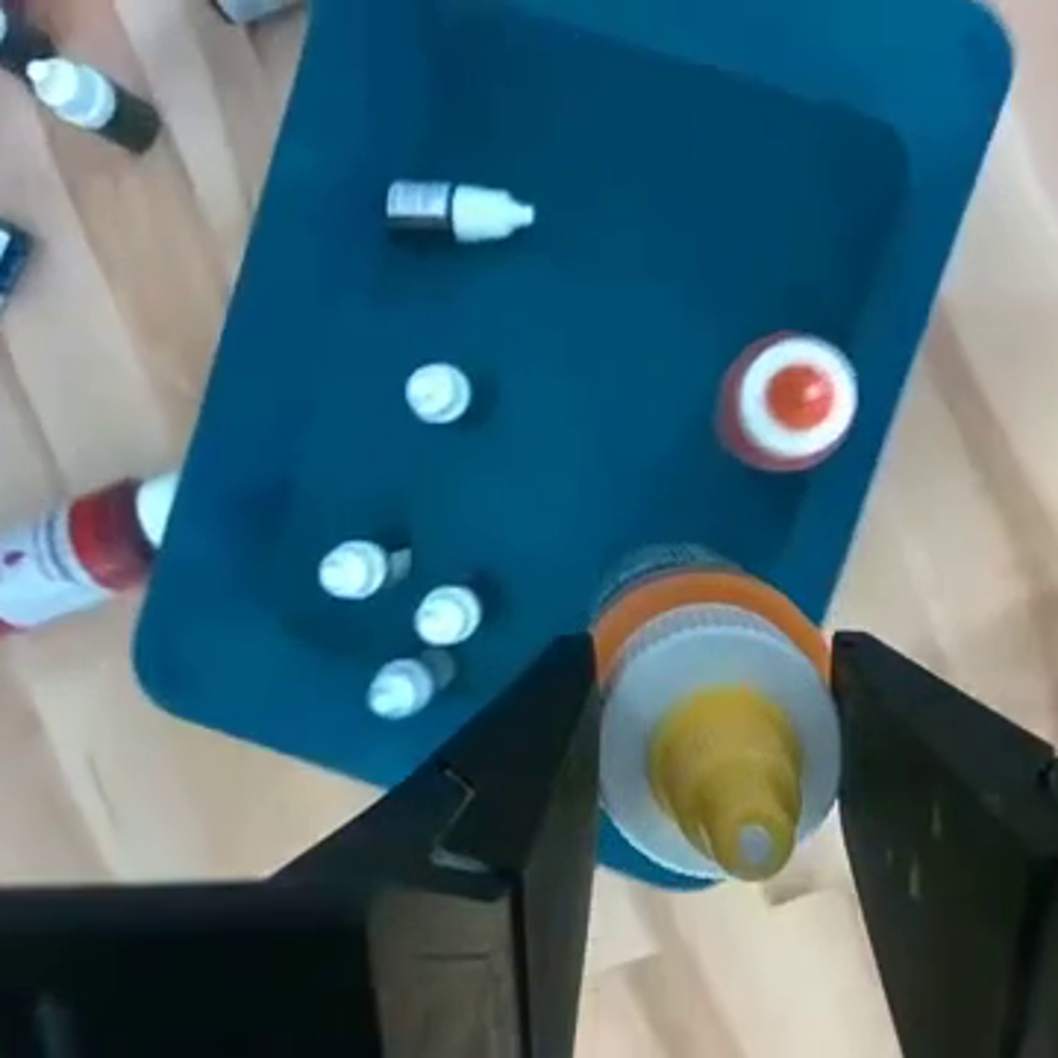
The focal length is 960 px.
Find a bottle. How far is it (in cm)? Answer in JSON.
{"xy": [16, 577], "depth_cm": 30.8}
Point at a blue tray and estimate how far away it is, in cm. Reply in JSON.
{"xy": [736, 142], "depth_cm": 31.4}
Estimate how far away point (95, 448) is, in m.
0.34
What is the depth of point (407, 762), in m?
0.31
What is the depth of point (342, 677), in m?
0.34
